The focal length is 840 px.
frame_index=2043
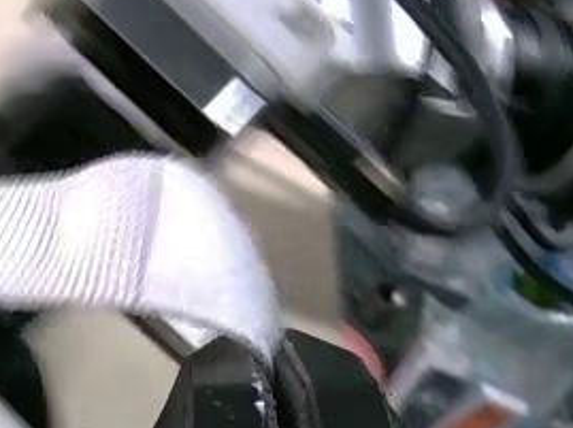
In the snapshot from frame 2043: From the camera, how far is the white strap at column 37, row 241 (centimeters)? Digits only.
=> 9.5
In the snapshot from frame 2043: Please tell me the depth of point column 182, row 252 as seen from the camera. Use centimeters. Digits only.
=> 9.7
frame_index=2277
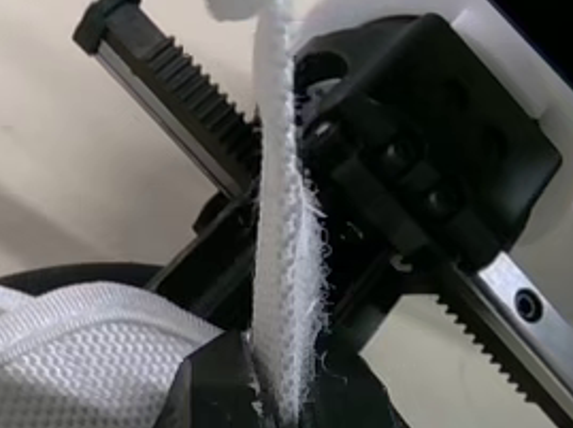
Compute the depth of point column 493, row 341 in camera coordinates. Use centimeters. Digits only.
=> 15.0
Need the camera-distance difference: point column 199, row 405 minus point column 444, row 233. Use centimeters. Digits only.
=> -5.9
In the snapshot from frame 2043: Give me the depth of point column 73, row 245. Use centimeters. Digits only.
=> 9.4
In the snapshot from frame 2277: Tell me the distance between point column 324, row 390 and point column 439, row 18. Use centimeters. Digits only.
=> 8.7
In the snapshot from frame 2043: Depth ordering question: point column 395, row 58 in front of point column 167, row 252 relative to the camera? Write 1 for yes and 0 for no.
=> 0
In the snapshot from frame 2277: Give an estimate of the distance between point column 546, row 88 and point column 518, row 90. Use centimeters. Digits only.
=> 0.4
